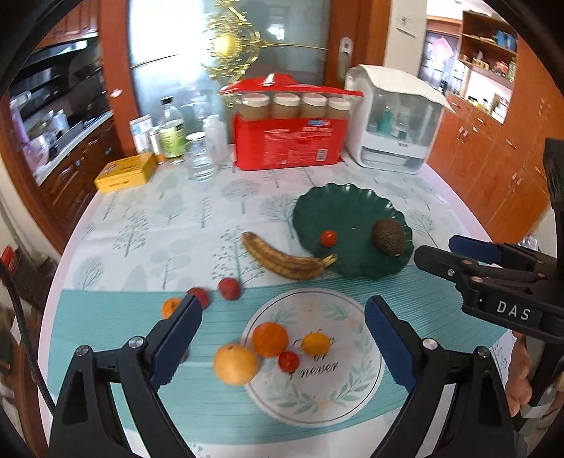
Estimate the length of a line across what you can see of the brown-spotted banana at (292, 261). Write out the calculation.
Real size: about 13.3 cm
Edge pixels: (243, 248), (325, 270)
Size in pixels = sqrt((325 - 243)^2 + (270 - 248)^2) = 85 px
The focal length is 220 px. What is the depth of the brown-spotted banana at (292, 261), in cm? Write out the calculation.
Distance = focal length * real size / size in pixels = 220 * 13.3 / 85 = 34.4 cm
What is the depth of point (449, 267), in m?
0.110
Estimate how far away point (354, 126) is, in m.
0.520
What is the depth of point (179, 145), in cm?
52.0
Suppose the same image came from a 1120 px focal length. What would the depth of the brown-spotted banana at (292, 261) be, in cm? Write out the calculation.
Distance = focal length * real size / size in pixels = 1120 * 13.3 / 85 = 175.2 cm
